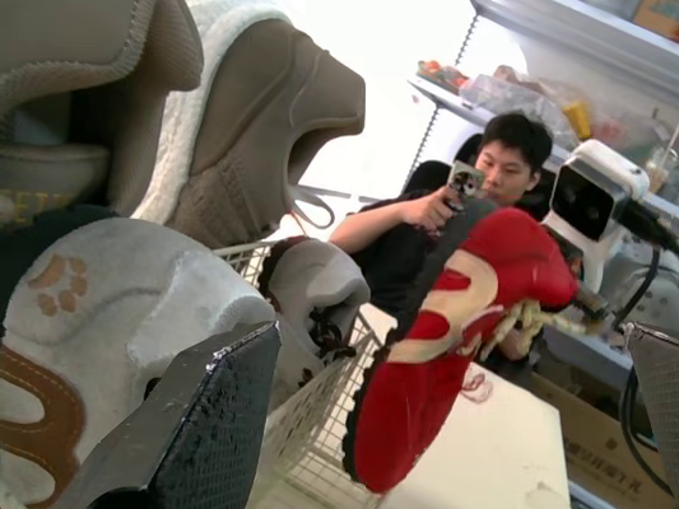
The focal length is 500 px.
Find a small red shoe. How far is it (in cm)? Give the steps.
Position in the image: (510, 261)
Edges: (344, 452), (548, 236)
Apparent size = sqrt((548 - 344)**2 + (452 - 236)**2) = 297 px
Physical size ~ 15.6 cm
Distance = focal length * physical size / apparent size = 500 * 15.6 / 297 = 26.3 cm
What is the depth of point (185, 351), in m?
0.080
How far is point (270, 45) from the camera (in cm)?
25.3
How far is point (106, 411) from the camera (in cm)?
13.4
